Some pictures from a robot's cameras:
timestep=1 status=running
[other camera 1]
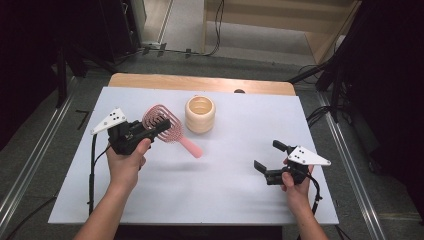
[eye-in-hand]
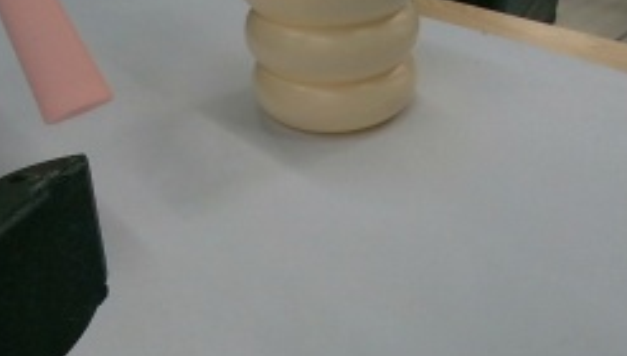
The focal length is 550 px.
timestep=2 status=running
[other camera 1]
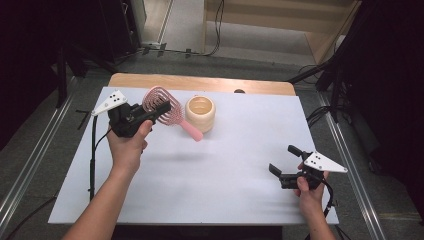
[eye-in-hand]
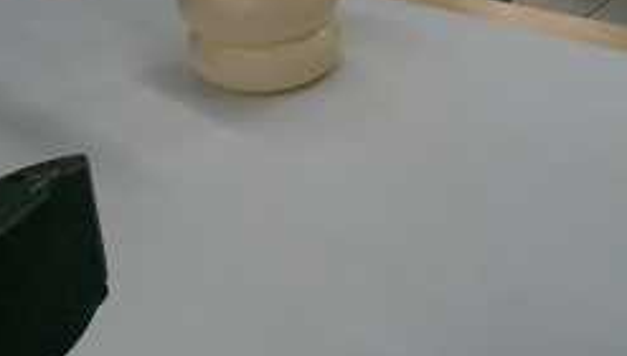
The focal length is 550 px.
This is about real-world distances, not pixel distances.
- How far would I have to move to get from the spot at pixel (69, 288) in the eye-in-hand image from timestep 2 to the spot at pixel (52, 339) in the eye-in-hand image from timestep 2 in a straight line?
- Around 0.7 centimetres
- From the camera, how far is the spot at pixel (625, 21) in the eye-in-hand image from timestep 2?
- Around 218.0 centimetres
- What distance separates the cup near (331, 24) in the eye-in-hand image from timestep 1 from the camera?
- Around 28.5 centimetres
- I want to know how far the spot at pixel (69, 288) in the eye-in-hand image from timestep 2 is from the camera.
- Around 8.1 centimetres
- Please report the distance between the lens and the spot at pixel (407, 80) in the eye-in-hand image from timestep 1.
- Around 32.5 centimetres
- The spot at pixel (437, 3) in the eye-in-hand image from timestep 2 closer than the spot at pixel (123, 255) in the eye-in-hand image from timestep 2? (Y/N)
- N
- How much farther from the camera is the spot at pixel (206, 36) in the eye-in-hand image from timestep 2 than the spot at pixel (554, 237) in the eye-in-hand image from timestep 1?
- 9.4 centimetres
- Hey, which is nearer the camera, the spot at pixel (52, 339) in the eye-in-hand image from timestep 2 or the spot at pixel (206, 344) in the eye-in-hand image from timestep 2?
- The spot at pixel (52, 339) in the eye-in-hand image from timestep 2
